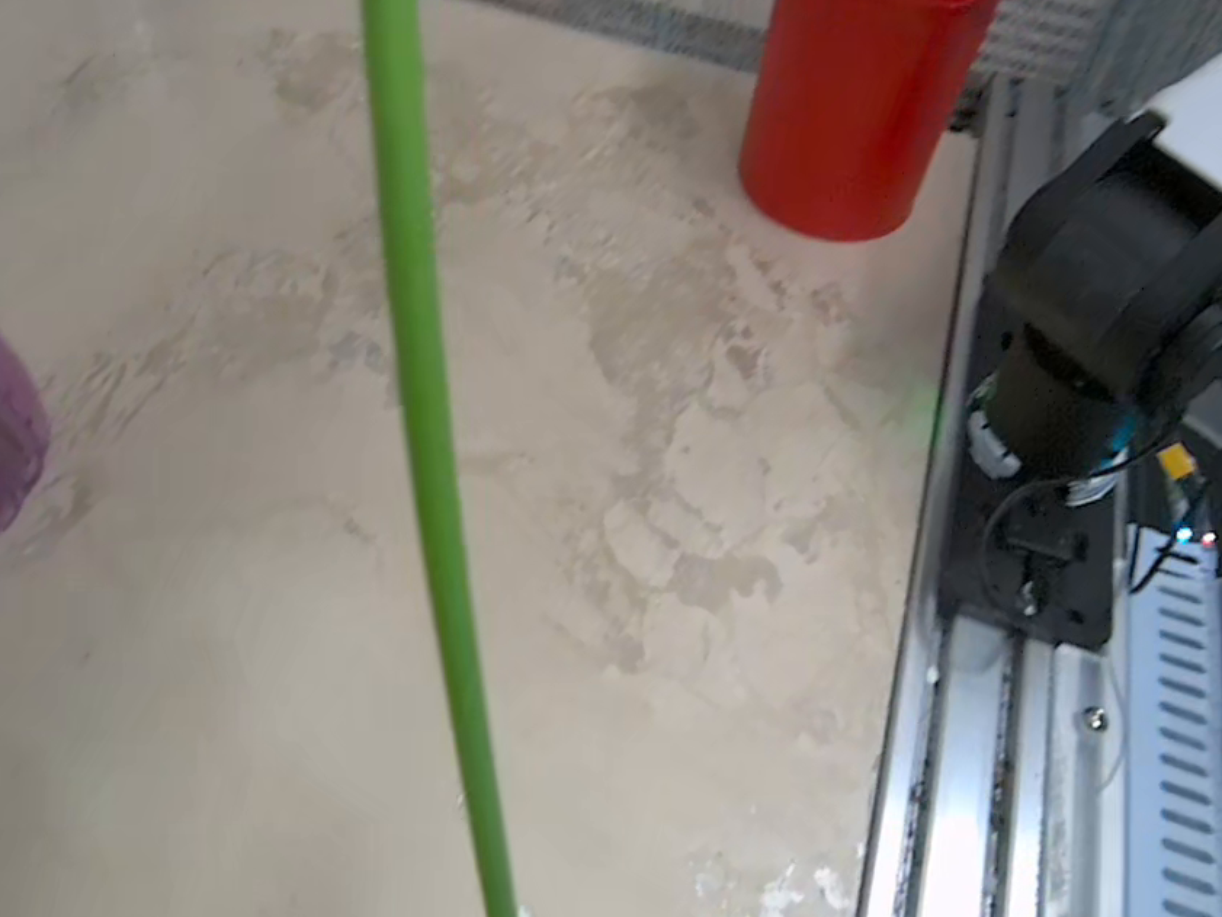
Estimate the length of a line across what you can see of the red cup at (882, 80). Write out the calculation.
True size ≈ 10.3 cm
Edge pixels: (767, 33), (954, 110)
Size in the image = √((954 - 767)² + (110 - 33)²) = 202 px
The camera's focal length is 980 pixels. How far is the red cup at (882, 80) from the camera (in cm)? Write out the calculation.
Distance from the camera = focal length × true size / size in the image = 980 × 10.3 / 202 = 50.0 cm
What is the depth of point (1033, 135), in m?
0.62
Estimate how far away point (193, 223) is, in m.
0.54
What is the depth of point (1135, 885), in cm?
35.7
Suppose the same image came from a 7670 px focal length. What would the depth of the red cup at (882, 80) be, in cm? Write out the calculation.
Distance from the camera = focal length × true size / size in the image = 7670 × 10.3 / 202 = 391.1 cm
